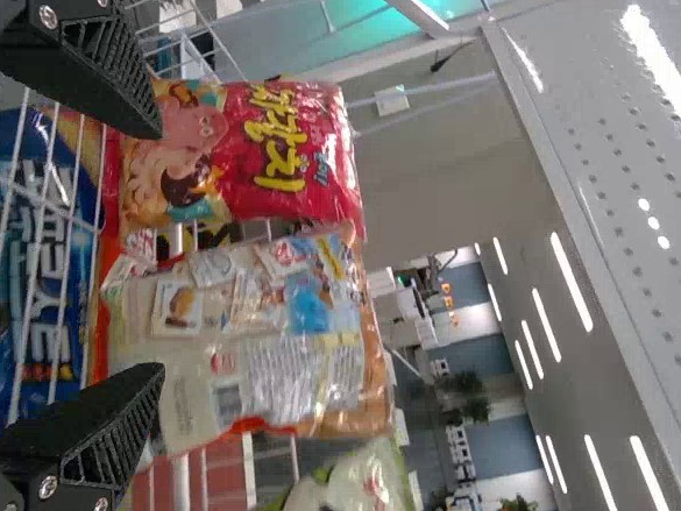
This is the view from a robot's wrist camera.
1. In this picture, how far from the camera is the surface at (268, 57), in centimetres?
197.3 centimetres.
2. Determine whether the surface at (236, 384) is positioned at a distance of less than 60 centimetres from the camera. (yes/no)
Yes.
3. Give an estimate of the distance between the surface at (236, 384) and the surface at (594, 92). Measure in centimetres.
36.0 centimetres.
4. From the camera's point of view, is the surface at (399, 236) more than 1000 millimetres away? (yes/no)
Yes.
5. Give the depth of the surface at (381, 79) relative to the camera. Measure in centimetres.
178.5 centimetres.
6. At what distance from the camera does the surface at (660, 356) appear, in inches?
11.6 inches.
